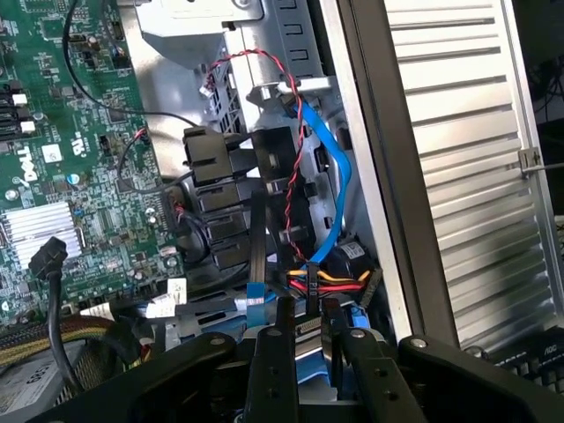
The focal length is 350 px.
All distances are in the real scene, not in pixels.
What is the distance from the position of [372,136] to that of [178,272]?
20.2cm

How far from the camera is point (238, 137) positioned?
24.3cm

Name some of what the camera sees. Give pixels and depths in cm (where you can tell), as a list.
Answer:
- flat blue ribbon cable (345,166)
- disk (309,352): 20.2 cm
- finned silver heatsink (35,230): 26.4 cm

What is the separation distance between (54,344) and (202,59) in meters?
0.22

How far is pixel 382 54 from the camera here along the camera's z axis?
7.79 inches

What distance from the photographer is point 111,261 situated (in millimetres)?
287

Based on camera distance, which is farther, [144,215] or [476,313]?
[476,313]

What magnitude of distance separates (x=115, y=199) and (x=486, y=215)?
44.7cm

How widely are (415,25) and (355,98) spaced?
0.29 meters

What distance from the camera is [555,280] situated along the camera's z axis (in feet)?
1.61

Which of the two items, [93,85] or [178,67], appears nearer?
[93,85]

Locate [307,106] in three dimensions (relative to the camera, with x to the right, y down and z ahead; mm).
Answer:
(16, -66, 208)

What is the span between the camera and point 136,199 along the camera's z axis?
29.4cm

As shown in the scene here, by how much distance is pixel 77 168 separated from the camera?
0.28m

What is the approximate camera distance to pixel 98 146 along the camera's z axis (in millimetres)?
285

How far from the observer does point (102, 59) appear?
0.941 feet

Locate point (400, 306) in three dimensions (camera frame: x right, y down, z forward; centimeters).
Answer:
(6.9, 5.3, 20.0)

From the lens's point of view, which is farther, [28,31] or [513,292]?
[513,292]
